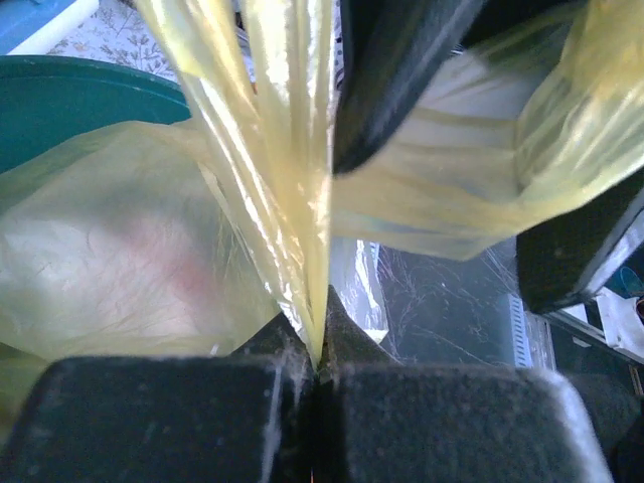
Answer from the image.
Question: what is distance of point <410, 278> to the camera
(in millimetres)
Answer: 682 mm

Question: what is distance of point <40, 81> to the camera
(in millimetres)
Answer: 219 mm

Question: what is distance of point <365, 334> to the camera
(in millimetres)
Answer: 95 mm

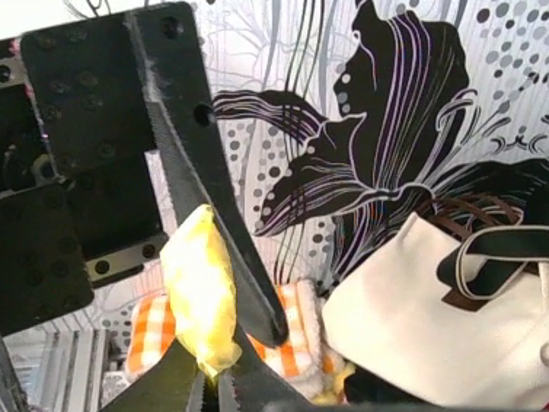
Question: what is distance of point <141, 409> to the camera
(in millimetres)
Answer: 80 mm

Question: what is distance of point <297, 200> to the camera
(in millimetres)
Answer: 760 mm

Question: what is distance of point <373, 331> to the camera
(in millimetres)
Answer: 725 mm

